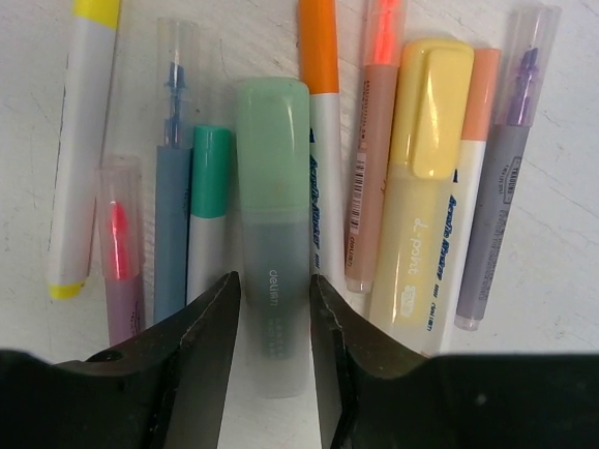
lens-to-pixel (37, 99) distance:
13 centimeters
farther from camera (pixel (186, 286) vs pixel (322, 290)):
pixel (186, 286)
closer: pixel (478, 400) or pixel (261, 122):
pixel (478, 400)
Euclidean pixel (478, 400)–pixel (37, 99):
15 centimeters
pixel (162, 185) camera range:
13 centimeters
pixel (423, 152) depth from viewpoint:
14 centimeters
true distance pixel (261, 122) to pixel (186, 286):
7 centimeters
